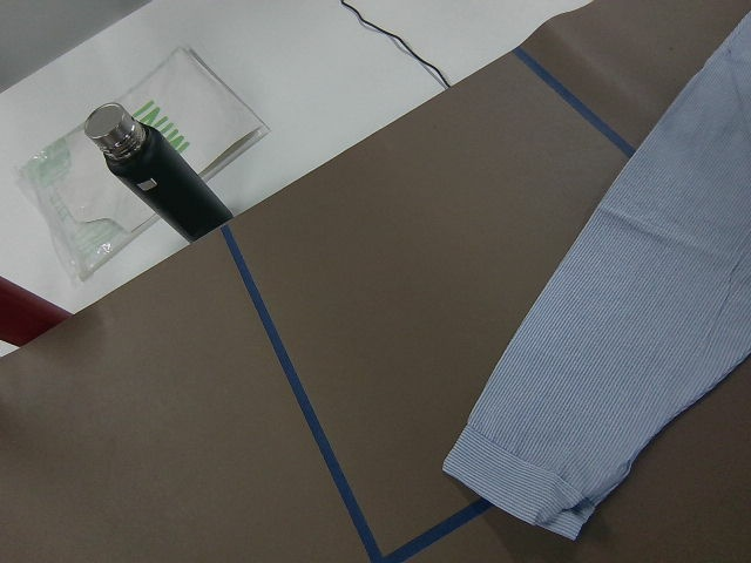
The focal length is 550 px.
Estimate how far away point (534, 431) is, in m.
0.453
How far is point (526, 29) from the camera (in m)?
0.793
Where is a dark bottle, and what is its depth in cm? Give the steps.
Position in the image: (139, 155)
Edge pixels: (133, 191), (176, 152)
Apparent span = sqrt((176 - 133)^2 + (191 - 152)^2) = 58 px
Actual span: about 7.0 cm
Distance from the camera = focal length * actual span / apparent span = 550 * 7.0 / 58 = 66.4 cm
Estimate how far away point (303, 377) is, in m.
0.529
